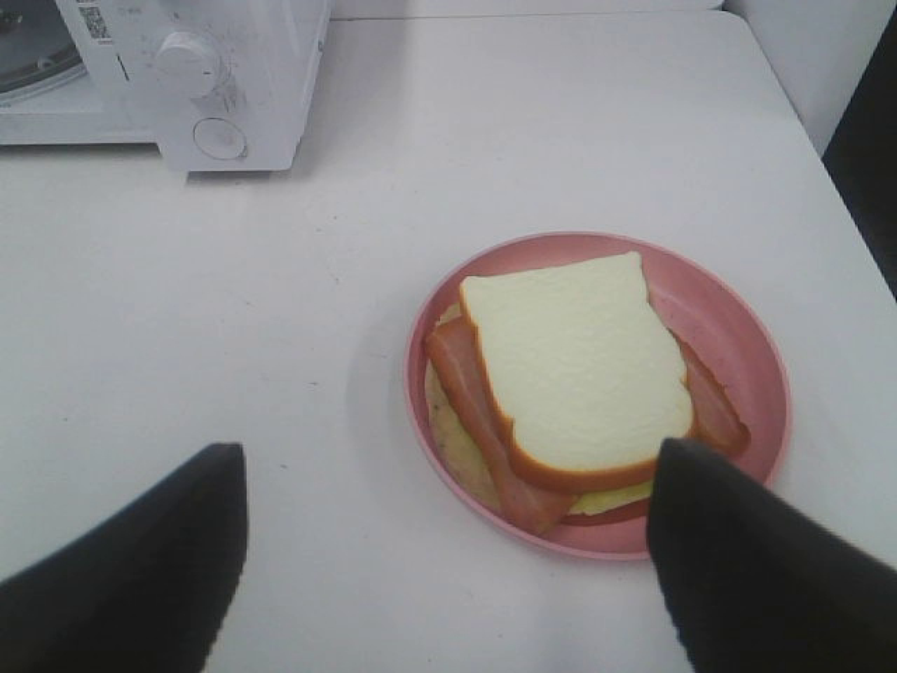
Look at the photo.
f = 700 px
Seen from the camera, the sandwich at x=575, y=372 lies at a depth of 36.1 cm.
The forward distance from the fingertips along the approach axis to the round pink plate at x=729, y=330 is 28.2 cm.
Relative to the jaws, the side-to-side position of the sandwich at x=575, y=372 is 7.1 cm right.
